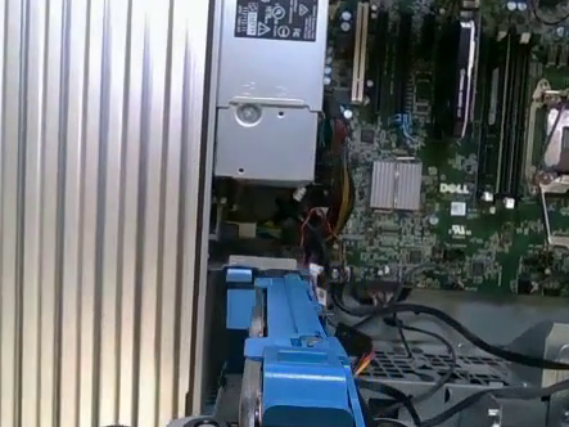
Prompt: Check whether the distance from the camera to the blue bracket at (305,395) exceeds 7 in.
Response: no

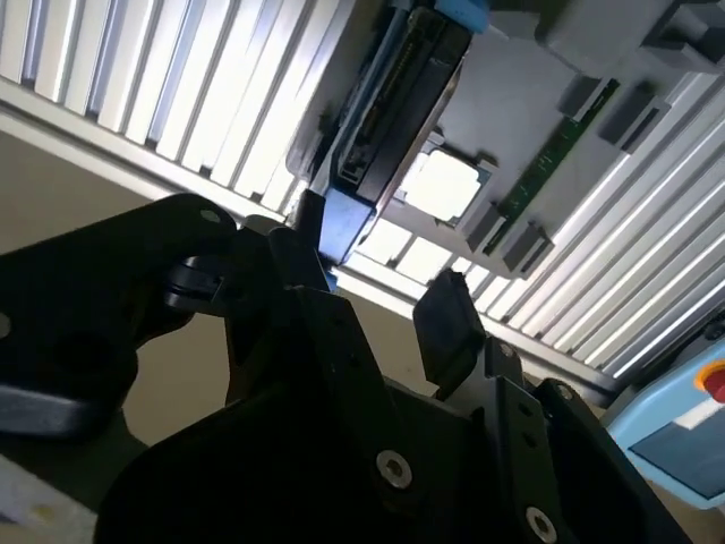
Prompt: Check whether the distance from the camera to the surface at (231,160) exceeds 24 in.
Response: no

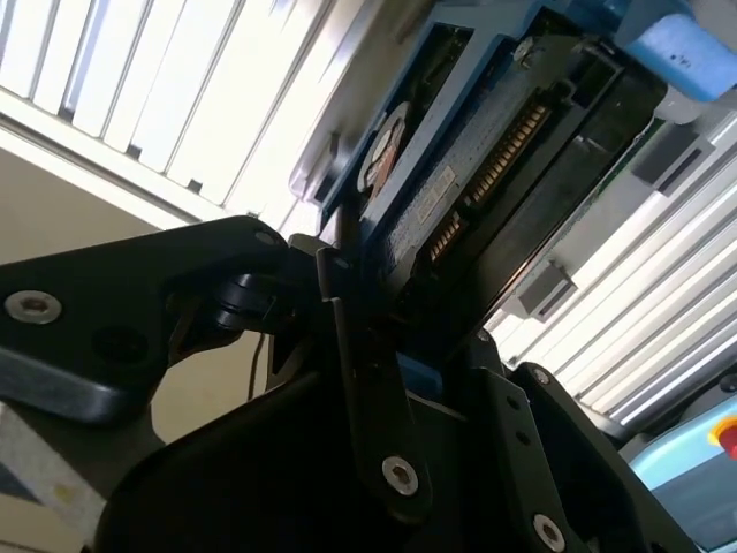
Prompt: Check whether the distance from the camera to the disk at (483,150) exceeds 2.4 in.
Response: yes

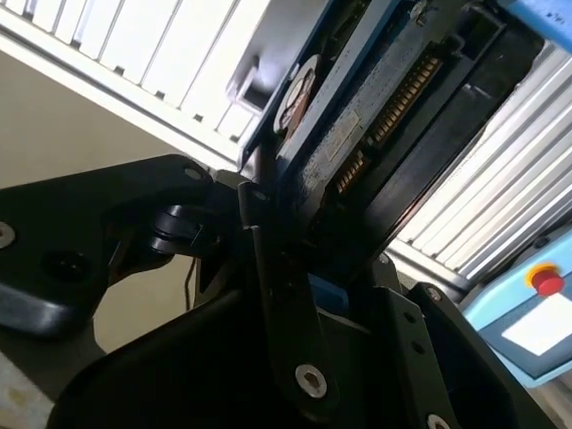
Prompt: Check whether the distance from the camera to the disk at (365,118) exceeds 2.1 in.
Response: yes

